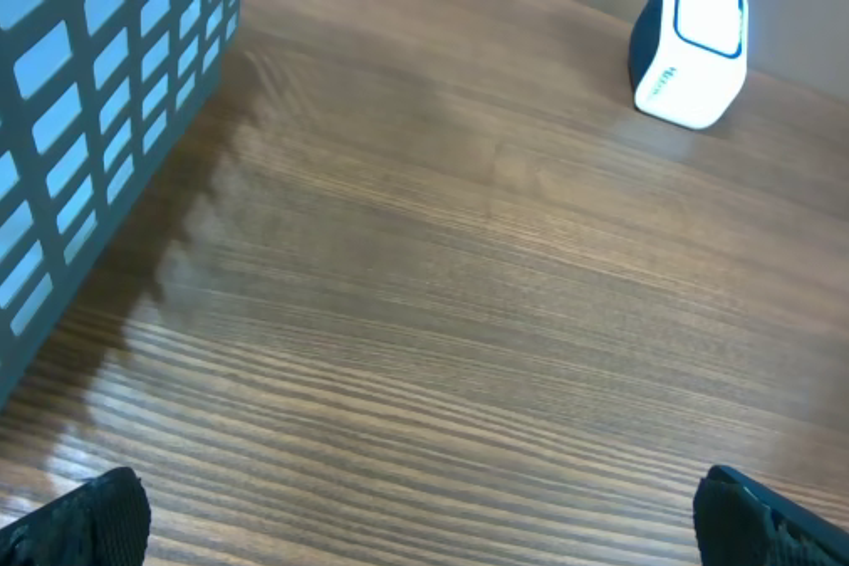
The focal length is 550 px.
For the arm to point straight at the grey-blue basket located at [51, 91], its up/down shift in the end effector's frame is 5.7 cm up.
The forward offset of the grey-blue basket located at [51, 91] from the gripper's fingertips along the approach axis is 11.3 cm.
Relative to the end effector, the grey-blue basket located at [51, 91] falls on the left.
